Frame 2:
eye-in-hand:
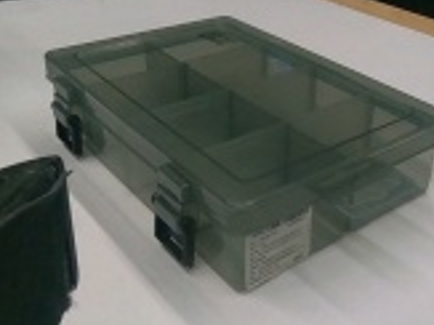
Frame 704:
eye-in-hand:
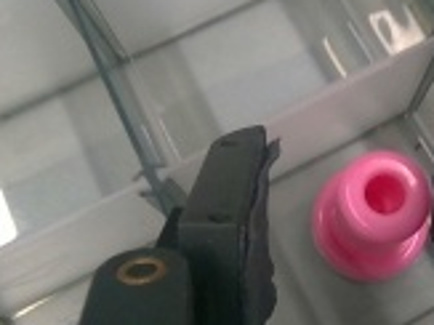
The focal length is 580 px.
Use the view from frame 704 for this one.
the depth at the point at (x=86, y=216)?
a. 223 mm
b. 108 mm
b
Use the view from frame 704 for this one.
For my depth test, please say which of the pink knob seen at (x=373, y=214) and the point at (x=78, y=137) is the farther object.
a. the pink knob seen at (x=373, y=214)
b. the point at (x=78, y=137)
b
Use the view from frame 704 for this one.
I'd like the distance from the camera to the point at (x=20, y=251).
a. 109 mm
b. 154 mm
a
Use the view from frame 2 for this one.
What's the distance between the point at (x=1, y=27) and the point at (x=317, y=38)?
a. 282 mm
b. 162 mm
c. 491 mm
a
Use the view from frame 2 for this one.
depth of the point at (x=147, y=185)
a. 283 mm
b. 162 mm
a
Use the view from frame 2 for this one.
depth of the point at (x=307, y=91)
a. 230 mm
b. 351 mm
b
